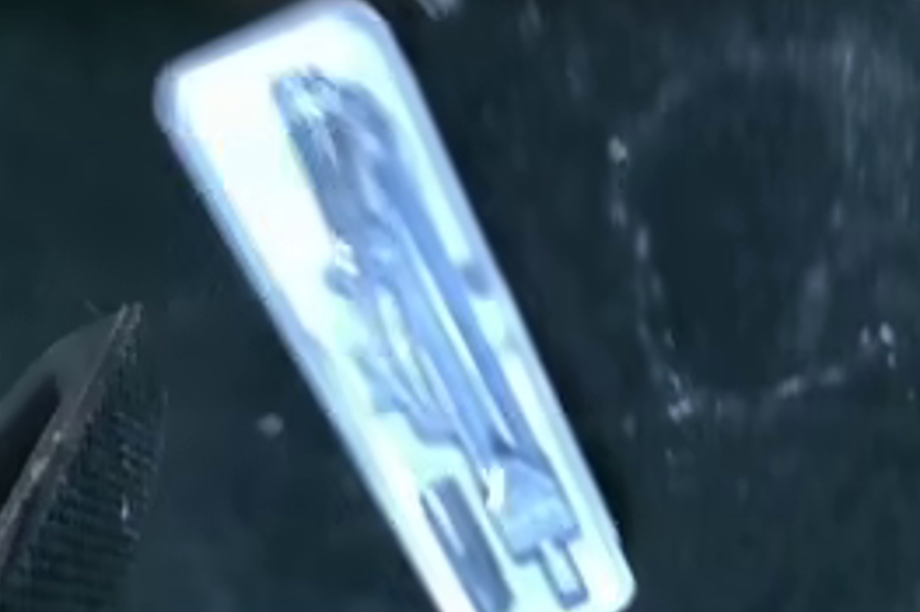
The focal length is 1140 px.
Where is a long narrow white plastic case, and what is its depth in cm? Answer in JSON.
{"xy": [299, 120], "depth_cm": 17.1}
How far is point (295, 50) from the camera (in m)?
0.17
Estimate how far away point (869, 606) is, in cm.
25.2
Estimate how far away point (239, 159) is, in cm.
17.1
